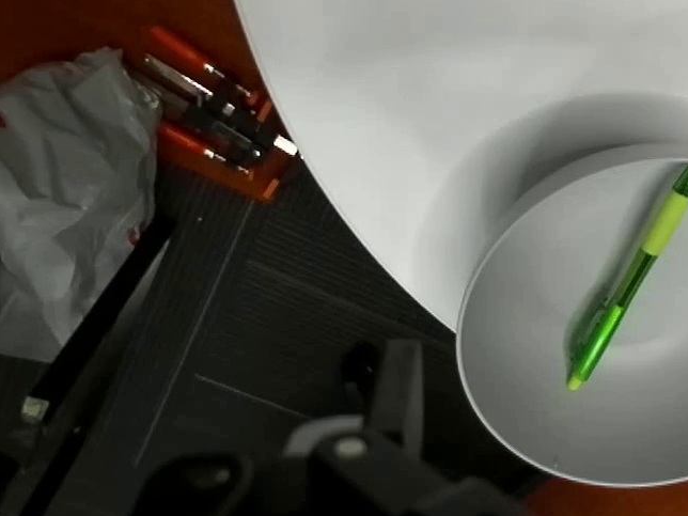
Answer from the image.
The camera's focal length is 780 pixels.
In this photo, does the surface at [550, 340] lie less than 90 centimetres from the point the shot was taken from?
Yes
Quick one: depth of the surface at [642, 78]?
32.9 centimetres
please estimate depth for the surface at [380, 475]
10.8 centimetres
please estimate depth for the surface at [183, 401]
142.5 centimetres
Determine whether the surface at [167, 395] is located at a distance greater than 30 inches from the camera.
Yes
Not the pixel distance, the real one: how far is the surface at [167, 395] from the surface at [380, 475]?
136.7 centimetres
